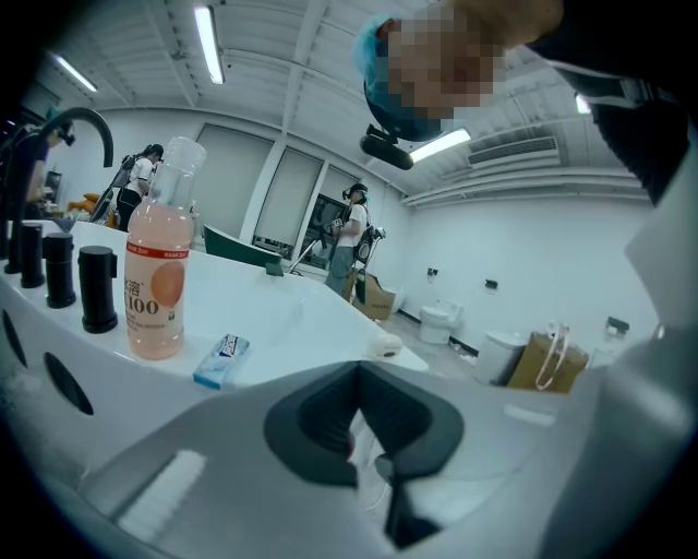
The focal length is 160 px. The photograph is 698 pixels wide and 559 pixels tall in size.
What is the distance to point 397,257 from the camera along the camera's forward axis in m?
3.67

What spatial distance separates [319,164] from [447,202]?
2.62m

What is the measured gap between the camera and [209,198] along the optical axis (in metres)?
2.12

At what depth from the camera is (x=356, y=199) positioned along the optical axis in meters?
1.52

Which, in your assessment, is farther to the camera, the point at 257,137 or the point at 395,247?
the point at 395,247

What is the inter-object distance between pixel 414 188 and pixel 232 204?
367.6cm

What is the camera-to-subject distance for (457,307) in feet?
6.69

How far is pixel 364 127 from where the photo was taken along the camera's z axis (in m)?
2.02

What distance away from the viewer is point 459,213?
2.57 meters

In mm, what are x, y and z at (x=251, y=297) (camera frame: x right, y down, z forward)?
(-448, 88, 659)

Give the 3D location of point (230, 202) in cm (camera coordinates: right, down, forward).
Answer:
(-209.4, -129.6, 230.4)

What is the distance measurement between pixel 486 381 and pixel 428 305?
1.76 metres

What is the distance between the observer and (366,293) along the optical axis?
7.348ft

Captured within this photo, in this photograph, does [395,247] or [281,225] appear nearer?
[281,225]

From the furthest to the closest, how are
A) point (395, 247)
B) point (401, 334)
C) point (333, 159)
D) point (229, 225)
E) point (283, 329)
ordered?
point (395, 247) > point (333, 159) > point (229, 225) > point (401, 334) > point (283, 329)

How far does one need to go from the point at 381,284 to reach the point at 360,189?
2411 millimetres

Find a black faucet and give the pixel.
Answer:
(82, 114)

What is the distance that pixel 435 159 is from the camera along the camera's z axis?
2.24 metres
